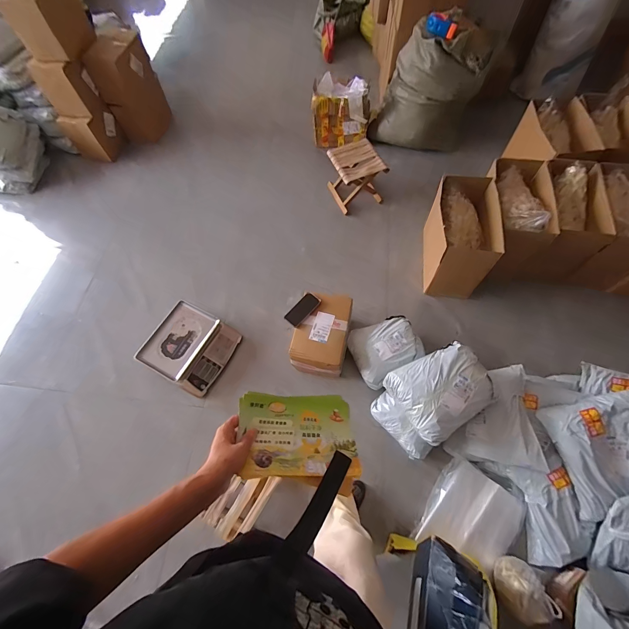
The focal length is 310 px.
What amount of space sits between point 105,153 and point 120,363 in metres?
1.210

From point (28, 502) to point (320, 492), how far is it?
59.44 inches

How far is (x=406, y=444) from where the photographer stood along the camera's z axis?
3.729ft

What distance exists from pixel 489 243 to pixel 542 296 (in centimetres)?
44.9

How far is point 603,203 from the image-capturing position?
131.3 centimetres

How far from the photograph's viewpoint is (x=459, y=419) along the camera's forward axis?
3.339ft

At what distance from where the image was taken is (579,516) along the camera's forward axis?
39.51 inches

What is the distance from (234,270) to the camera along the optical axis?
63.13 inches

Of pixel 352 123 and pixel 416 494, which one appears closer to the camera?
pixel 416 494

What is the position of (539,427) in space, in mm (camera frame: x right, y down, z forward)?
(781, 395, 1077)

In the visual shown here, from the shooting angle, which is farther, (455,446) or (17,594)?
(455,446)

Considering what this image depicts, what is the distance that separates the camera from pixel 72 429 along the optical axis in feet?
4.403

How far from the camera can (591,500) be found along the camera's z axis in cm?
98.5

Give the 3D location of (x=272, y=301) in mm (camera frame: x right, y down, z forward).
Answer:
(-209, -61, 1556)

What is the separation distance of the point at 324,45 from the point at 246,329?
2.131 metres

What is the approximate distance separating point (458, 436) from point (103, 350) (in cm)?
161.2

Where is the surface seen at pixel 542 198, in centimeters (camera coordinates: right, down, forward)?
(99.1, -50.0, 137.6)

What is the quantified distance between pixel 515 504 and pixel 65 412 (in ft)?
5.907

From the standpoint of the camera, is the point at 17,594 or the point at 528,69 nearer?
the point at 17,594

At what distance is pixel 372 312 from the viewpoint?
1495mm

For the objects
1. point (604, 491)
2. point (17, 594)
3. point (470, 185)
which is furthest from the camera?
point (470, 185)

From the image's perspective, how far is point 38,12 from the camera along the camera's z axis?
1.262 meters

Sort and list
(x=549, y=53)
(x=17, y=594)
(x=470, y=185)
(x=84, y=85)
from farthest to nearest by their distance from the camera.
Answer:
1. (x=549, y=53)
2. (x=84, y=85)
3. (x=470, y=185)
4. (x=17, y=594)
